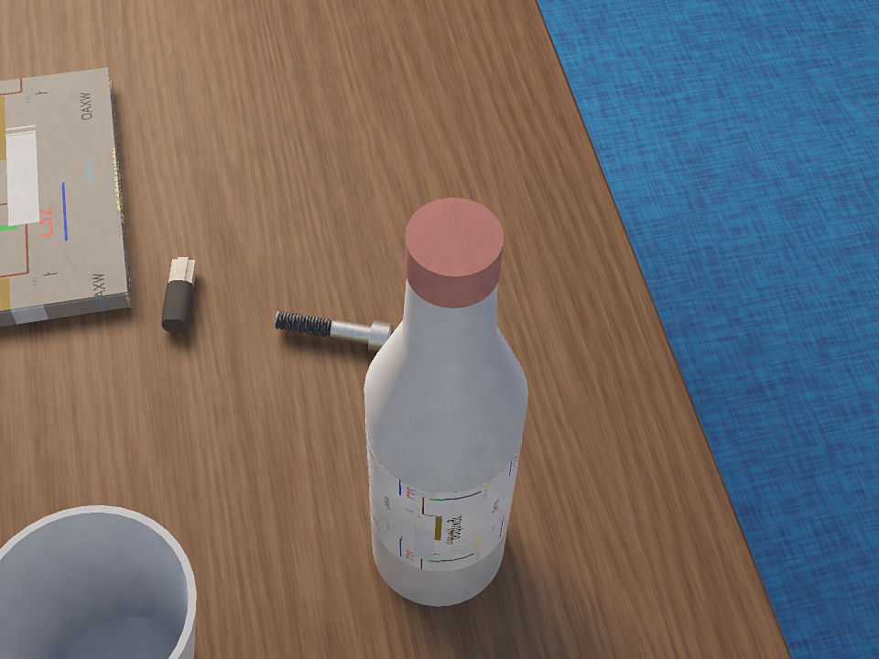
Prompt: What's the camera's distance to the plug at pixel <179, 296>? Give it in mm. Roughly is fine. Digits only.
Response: 636

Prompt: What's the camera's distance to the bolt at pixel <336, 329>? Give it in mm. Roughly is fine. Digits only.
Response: 629

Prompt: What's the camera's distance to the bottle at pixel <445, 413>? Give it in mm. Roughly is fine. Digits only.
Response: 435

